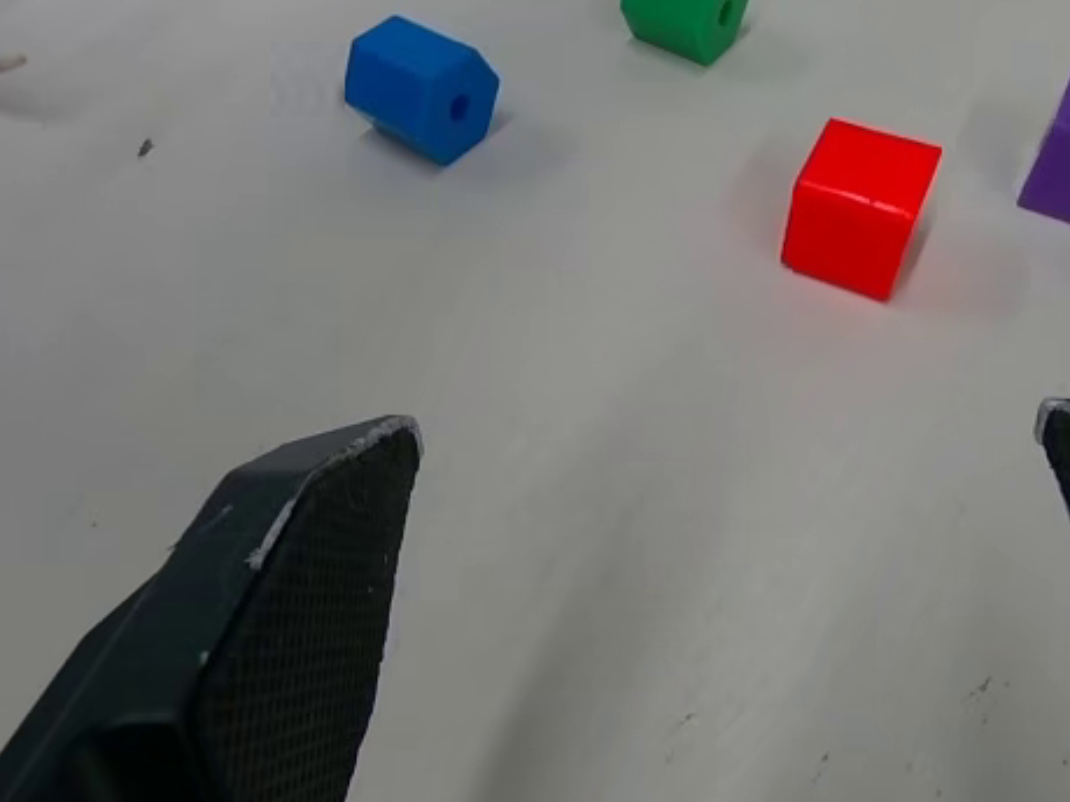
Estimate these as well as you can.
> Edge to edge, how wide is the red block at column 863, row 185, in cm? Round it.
3 centimetres
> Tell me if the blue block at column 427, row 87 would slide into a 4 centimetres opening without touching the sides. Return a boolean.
True
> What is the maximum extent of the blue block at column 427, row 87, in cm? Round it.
4 centimetres
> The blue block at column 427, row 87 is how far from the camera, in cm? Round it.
23 centimetres
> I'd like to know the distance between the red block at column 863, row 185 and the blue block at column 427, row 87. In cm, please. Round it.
11 centimetres
